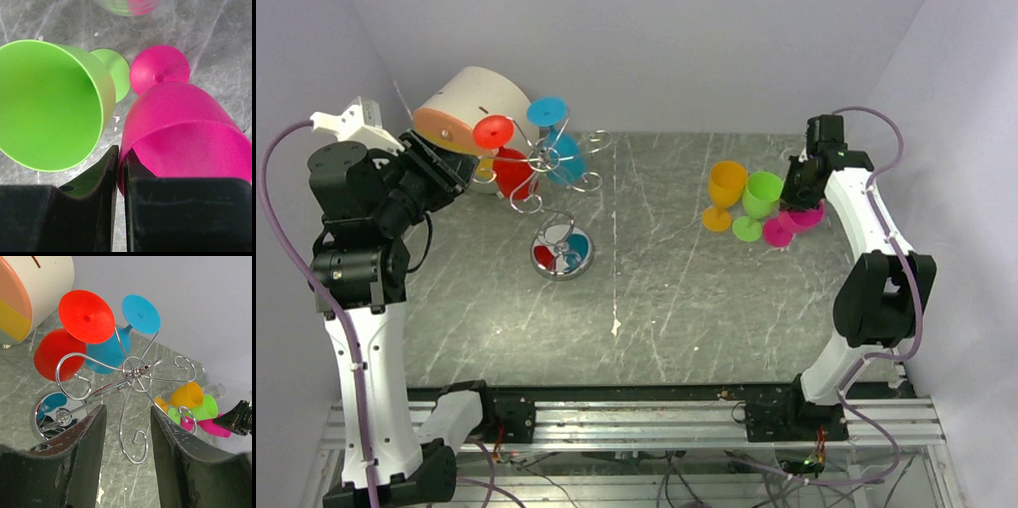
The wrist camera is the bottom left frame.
The depth of the beige drum located at (10,287) is 344 mm.
Seen from the camera, the surface at (177,490) lies at a depth of 76 mm.
Measured from the camera, the farther of the surface at (24,494) and the surface at (45,426) is the surface at (45,426).
Relative to the camera, the surface at (251,300) sits at a depth of 666 mm.
The surface at (248,355) lies at roughly 940 mm from the camera.
Seen from the camera, the surface at (203,286) lies at a depth of 624 mm.
In camera coordinates, the surface at (24,444) has a depth of 468 mm.
